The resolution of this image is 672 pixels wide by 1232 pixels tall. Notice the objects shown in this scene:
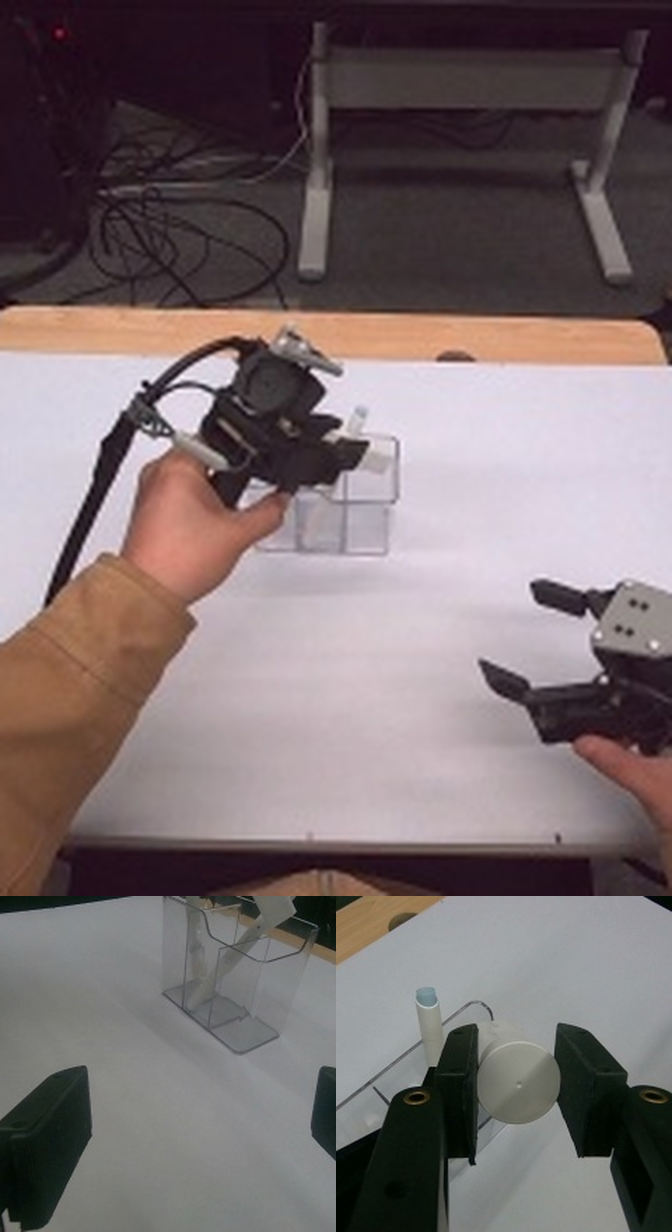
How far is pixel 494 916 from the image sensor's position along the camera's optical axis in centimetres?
38.0

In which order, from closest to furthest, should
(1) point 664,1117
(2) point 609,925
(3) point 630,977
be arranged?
(1) point 664,1117
(3) point 630,977
(2) point 609,925

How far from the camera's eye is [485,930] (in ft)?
1.21

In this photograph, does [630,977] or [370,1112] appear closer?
[370,1112]

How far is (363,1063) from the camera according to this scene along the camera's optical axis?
28.5 cm

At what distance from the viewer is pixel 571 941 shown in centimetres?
37.0

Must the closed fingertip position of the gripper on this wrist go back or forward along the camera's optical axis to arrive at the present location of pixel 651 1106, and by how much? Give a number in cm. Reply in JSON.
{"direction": "back", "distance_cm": 4.0}

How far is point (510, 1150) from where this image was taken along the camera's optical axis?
26.0cm

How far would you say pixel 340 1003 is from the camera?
0.31 metres

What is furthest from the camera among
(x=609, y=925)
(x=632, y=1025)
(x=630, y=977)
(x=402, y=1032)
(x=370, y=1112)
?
(x=609, y=925)

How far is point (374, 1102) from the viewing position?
17.8cm

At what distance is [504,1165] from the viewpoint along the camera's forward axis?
0.25 m

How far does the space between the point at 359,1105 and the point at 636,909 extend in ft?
1.35

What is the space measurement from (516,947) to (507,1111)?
0.990 feet

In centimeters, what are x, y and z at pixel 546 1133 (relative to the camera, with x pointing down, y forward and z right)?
(6.1, 26.8, 3.7)

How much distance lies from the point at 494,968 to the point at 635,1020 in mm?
163

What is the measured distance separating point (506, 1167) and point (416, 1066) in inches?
4.74

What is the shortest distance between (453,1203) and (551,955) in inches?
11.14

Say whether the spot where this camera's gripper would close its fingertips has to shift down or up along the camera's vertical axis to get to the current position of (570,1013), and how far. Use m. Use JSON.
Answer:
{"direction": "up", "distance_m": 0.056}

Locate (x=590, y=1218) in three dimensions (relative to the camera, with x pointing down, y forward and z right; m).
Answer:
(0.123, 0.241, 0.068)

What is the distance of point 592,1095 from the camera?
79 millimetres

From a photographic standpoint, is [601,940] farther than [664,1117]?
Yes

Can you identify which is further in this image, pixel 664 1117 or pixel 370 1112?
pixel 370 1112

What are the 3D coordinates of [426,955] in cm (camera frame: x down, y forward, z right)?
(-12.5, 34.7, -9.0)

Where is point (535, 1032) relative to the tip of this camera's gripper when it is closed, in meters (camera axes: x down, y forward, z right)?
(-0.034, 0.200, 0.025)

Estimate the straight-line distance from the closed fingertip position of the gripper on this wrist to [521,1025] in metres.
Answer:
0.21
